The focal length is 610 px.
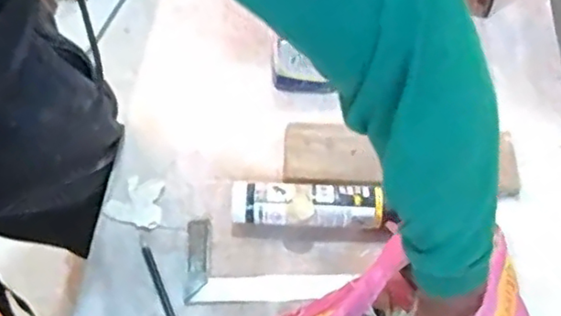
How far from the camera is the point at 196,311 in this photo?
677mm

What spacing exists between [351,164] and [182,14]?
40.5 cm

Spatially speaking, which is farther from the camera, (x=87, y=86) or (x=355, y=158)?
(x=355, y=158)

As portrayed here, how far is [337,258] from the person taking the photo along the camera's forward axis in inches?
27.89

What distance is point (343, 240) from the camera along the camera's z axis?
721mm

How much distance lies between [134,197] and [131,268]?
3.62 inches

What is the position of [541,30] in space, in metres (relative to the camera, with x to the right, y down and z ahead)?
(0.389, -0.190, 0.901)

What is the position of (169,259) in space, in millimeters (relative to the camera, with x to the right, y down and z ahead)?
(-127, 117, 708)

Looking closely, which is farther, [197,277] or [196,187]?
[196,187]

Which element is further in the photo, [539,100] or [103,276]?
[539,100]

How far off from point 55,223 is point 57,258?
0.461m

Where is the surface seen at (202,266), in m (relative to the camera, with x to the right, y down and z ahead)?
(-0.089, 0.125, 0.703)

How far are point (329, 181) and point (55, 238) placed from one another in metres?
0.408

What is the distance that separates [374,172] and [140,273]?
29.7cm

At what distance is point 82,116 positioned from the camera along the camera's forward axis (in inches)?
26.21

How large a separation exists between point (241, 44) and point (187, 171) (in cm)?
24.9

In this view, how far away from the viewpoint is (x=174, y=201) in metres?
0.752

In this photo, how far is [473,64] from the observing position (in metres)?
0.340

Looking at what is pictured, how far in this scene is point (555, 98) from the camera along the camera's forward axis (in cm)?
83.7

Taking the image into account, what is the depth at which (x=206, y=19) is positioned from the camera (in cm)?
96.8

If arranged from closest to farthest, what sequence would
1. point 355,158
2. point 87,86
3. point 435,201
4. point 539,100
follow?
point 435,201 < point 87,86 < point 355,158 < point 539,100

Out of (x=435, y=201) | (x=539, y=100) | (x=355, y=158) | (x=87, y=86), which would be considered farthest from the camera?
(x=539, y=100)

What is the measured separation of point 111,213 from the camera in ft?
2.478
